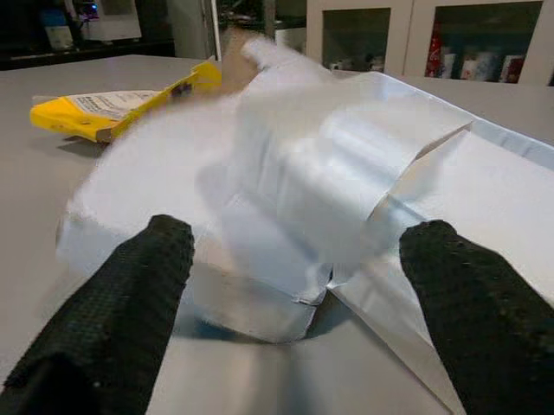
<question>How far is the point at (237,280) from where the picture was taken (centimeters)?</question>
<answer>13 cm.</answer>
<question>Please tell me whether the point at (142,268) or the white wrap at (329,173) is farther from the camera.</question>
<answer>The white wrap at (329,173).</answer>
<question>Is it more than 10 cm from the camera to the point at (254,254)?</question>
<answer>Yes.</answer>
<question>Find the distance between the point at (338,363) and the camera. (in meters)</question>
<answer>0.12 m.</answer>
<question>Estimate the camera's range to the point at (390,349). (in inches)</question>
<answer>5 in.</answer>
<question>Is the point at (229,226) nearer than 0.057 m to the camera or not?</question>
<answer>No.</answer>
